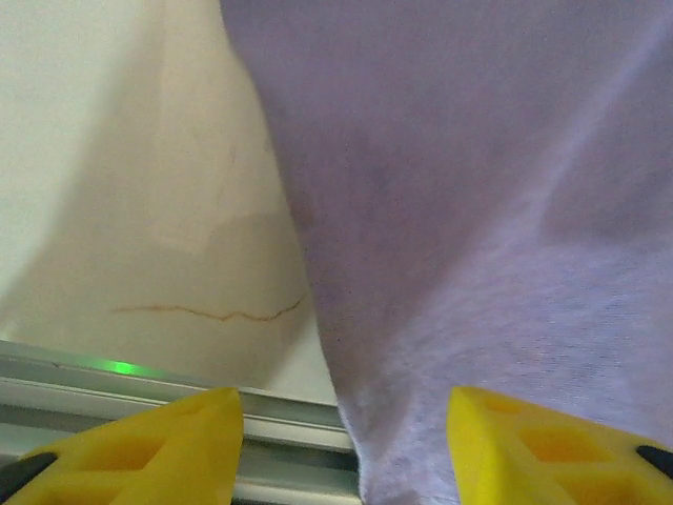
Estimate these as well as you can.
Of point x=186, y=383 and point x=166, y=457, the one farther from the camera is point x=186, y=383.
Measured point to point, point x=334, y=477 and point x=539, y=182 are 10 centimetres apart.
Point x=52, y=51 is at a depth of 9 centimetres.
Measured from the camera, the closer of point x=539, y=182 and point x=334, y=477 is point x=539, y=182.
